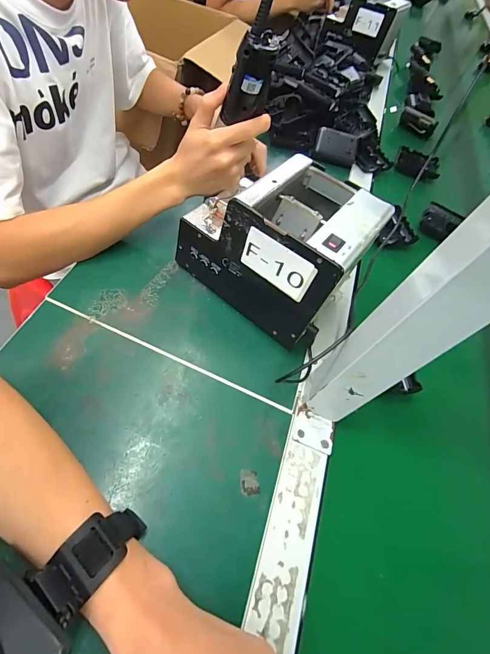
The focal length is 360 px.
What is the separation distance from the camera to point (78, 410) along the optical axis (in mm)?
334

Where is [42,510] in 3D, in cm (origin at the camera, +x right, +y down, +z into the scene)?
(-14.2, 12.4, 25.2)

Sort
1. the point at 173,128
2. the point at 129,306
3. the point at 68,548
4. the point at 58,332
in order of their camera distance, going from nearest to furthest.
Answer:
the point at 68,548 → the point at 58,332 → the point at 129,306 → the point at 173,128

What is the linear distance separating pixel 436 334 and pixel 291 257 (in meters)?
0.133

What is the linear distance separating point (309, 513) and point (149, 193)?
1.217 ft

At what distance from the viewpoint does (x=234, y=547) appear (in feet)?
1.052

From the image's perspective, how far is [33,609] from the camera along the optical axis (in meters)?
0.230

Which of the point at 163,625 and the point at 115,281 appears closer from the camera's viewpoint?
the point at 163,625

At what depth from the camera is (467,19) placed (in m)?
1.641

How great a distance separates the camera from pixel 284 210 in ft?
1.209

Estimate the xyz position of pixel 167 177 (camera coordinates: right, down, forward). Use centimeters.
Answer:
(-9.5, -18.5, 40.4)

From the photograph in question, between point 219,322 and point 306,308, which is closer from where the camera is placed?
point 306,308

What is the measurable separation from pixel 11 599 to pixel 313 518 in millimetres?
237

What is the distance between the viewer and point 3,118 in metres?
0.340

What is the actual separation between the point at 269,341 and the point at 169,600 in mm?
246

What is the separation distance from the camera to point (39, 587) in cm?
23.7

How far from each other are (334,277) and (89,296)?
270mm

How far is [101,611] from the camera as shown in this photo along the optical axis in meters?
0.245

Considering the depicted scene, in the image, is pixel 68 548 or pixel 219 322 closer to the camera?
pixel 68 548

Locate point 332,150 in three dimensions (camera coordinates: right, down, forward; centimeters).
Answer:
(16.1, -33.4, 64.5)

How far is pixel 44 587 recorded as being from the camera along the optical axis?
240mm

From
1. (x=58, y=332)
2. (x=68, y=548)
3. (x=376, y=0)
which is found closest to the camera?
(x=68, y=548)

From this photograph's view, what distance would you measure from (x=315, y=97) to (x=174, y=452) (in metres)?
0.681
